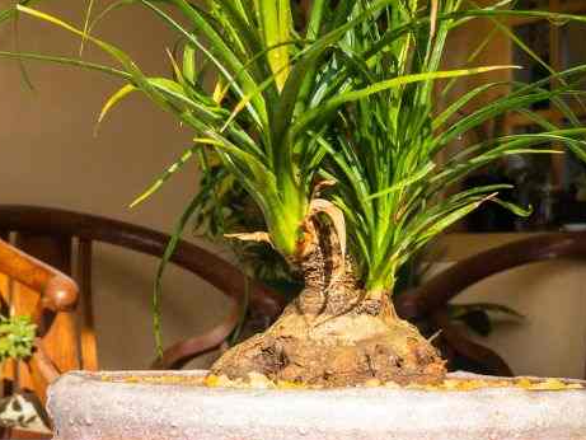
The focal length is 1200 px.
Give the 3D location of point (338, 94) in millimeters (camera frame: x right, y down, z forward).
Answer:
(18, -50, 476)

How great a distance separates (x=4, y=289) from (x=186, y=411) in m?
2.42

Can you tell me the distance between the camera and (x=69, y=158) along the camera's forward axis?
3.23 meters

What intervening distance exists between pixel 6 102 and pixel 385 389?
2779 millimetres

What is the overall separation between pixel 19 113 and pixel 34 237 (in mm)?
325

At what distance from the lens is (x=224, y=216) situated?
3.10m

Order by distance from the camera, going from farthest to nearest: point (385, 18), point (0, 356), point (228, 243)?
1. point (228, 243)
2. point (0, 356)
3. point (385, 18)

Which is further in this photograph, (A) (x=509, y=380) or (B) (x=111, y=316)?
(B) (x=111, y=316)

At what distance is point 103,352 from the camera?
10.8 ft

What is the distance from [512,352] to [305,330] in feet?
9.12

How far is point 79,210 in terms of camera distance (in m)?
3.25

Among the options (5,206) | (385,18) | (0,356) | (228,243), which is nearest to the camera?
(385,18)

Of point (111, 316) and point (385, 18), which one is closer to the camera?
point (385, 18)

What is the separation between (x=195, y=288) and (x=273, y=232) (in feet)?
9.96

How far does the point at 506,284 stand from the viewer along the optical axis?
10.6 ft

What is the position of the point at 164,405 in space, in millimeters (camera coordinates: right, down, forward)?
(-46, 67, 446)

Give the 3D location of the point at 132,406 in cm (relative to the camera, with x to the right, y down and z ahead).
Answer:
(-6, 7, 46)

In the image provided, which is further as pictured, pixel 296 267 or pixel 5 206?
pixel 5 206

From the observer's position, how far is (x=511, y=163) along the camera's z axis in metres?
3.27

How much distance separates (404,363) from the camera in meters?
0.52

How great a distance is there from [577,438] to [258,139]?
0.21m

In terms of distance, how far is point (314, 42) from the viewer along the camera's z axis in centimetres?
46

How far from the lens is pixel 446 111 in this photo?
1.90ft
